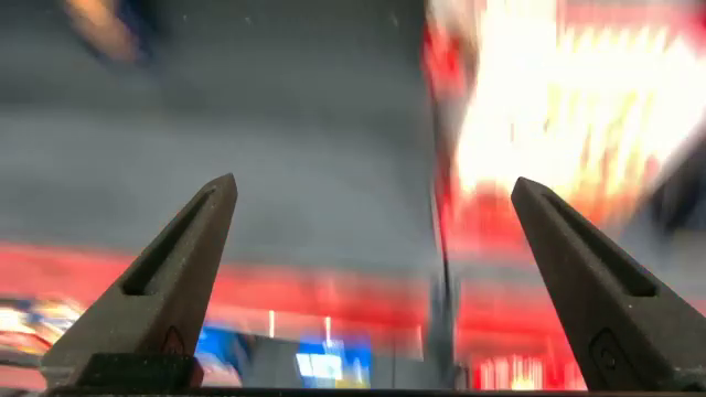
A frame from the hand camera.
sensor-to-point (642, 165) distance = 19.7 centimeters
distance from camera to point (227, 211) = 11.6 centimeters
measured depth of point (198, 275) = 9.2 centimeters
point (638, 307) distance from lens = 7.4 centimeters
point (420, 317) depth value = 25.6 centimeters
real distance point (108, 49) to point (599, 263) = 48.6 centimeters
